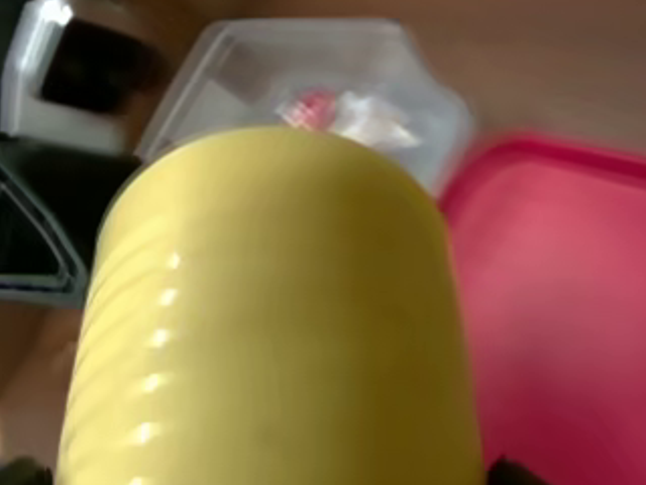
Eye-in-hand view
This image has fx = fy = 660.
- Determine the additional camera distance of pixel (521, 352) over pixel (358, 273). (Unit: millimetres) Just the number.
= 308
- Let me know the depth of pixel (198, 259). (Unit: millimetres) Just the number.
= 92
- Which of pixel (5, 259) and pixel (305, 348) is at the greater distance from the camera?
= pixel (5, 259)
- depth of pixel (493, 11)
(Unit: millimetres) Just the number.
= 563
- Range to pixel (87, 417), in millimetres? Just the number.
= 87
